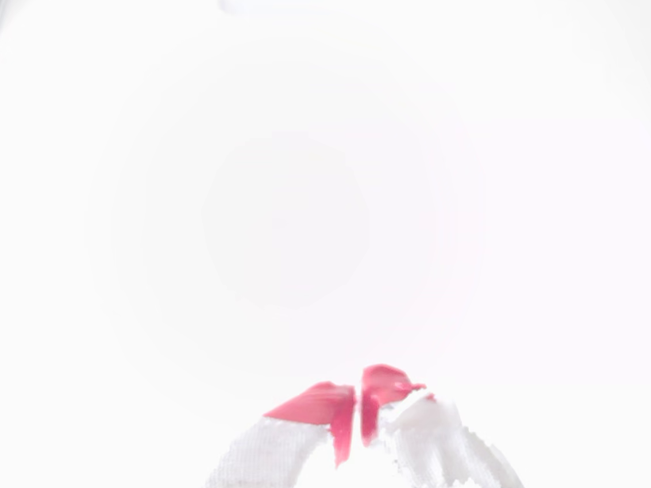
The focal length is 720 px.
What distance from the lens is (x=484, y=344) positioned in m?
0.24

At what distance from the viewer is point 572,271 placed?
0.24m

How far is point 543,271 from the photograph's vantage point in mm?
243

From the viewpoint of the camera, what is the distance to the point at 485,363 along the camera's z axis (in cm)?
24.3

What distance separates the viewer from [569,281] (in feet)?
0.80

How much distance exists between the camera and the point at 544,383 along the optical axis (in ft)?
0.80
